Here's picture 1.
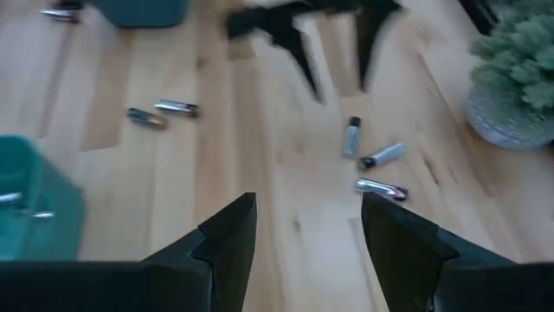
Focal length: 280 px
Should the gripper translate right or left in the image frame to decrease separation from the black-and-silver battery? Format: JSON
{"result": "left"}
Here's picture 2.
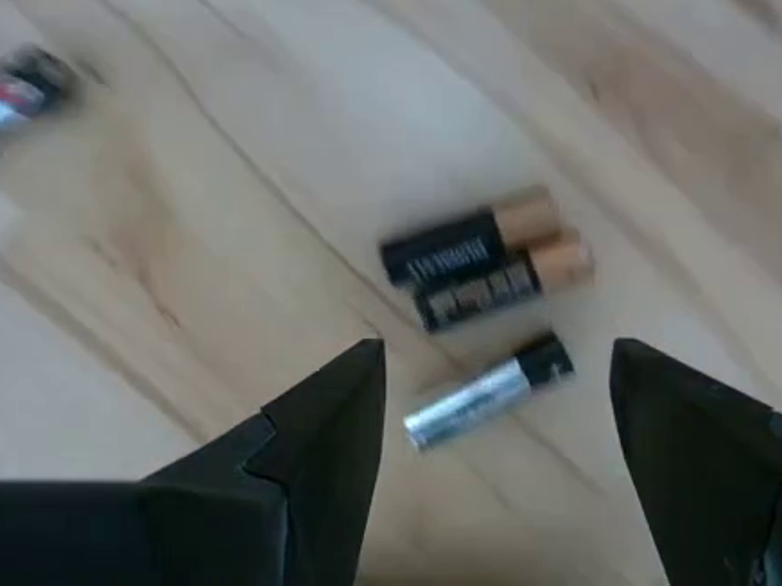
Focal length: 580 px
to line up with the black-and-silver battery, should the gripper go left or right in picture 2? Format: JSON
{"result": "right"}
